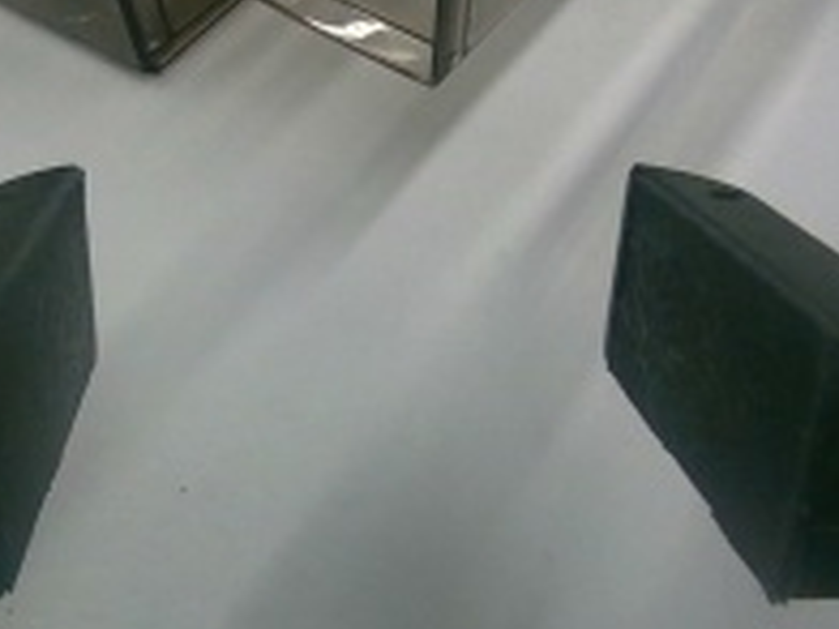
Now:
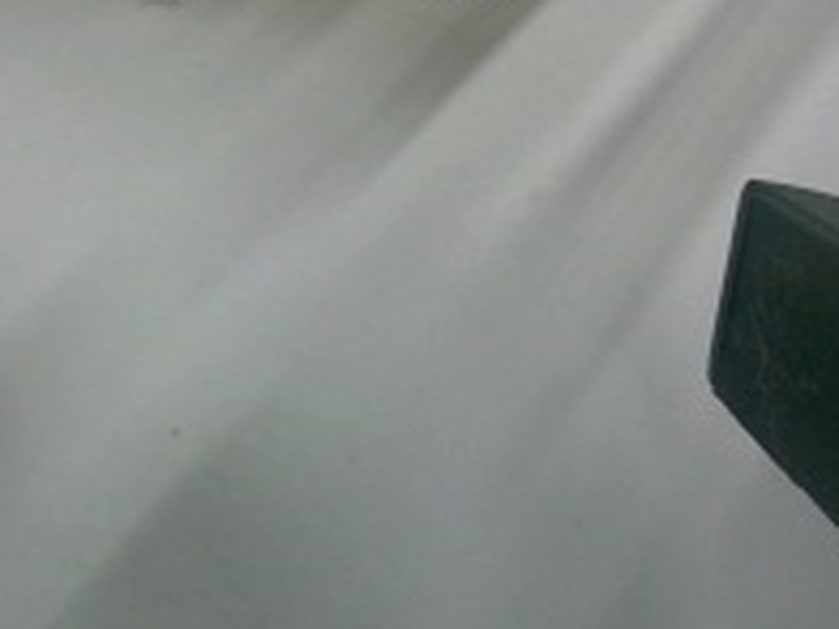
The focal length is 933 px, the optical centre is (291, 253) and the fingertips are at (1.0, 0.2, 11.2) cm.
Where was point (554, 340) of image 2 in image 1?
[521, 388]
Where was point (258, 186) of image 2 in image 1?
[249, 256]
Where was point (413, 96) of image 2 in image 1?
[386, 165]
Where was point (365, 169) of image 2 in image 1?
[348, 234]
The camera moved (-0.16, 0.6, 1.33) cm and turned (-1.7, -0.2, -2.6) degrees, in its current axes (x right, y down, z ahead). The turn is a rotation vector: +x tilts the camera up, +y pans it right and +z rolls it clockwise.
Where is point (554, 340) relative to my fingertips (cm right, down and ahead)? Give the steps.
Same point in image 1: (521, 388)
Lens distortion: small
Corrected for the turn = (521, 388) rotated by (1.7, 0.2, 2.6) degrees = (518, 370)
Parallax in x = 518 - 554 = -36 px
Pixels from centre = 518 - 291 = 227 px
Depth = (focal length * move right - pixels from centre * move ahead) / parallax = (933 * (-0.16) - 227 * 1.33) / (-36) = (-149.28 - 301.91) / (-36) = -451.19 / (-36) = 12.5 cm
Right of the camera = (x - centre x) * depth / focal length = (554 - 291) * 12.5 / 933 = 3.5 cm
Down from the camera = (y - centre y) * depth / focal length = (340 - 253) * 12.5 / 933 = 1.2 cm
Offset = (right, down, depth) - fingertips = (3.5, 1.2, 12.5) - (1.0, 0.2, 11.2) = (2.5, 1.0, 1.3) cm
Would the fingertips close on that exact spot? maybe
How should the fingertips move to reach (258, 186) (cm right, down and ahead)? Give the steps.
Same point in image 1: (249, 256)
Lens distortion: small
Corrected for the turn = (249, 256) rotated by (1.7, 0.2, 2.6) degrees = (253, 226)
Parallax in y = 226 - 186 = 40 px
Pixels from centre = 226 - 253 = -27 px
Depth = (focal length * move down - pixels from centre * move ahead) / parallax = (933 * 0.6 - (-27) * 1.33) / 40 = (559.8 - (-35.91)) / 40 = 595.71 / 40 = 14.9 cm
Right of the camera = (x - centre x) * depth / focal length = (258 - 291) * 14.9 / 933 = -0.5 cm
Down from the camera = (y - centre y) * depth / focal length = (186 - 253) * 14.9 / 933 = -1.1 cm
Offset = (right, down, depth) - fingertips = (-0.5, -1.1, 14.9) - (1.0, 0.2, 11.2) = (-1.5, -1.3, 3.7) cm
Would the fingertips close on that exact spot? no
